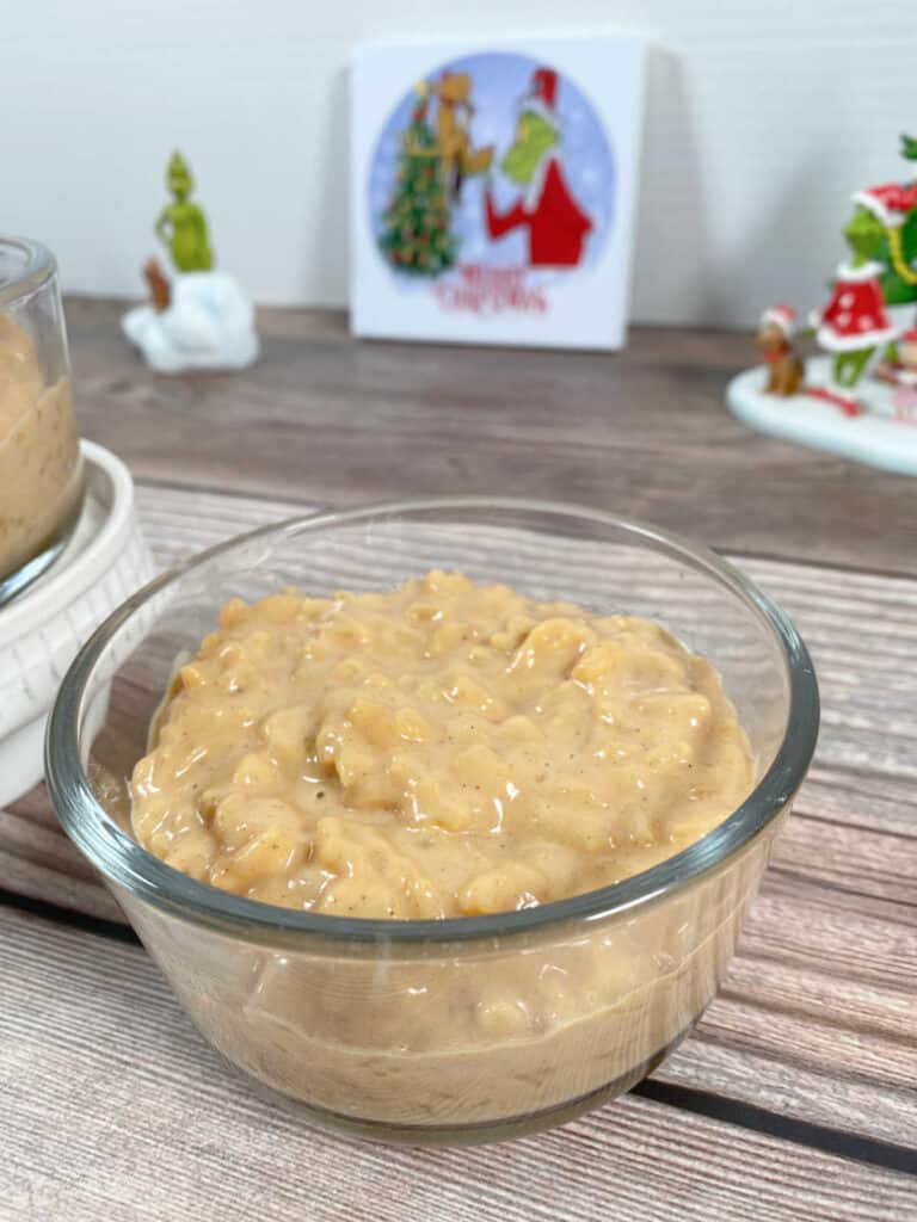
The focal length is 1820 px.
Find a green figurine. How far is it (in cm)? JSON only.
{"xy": [184, 221], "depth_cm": 56.4}
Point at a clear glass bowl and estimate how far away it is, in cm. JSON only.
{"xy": [480, 968], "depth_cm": 29.9}
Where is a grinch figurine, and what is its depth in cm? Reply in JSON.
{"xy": [190, 294], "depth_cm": 56.3}
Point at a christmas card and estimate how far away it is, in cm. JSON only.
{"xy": [496, 189], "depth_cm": 56.4}
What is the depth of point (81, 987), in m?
0.342
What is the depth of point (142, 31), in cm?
60.5
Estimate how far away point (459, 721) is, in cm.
33.7
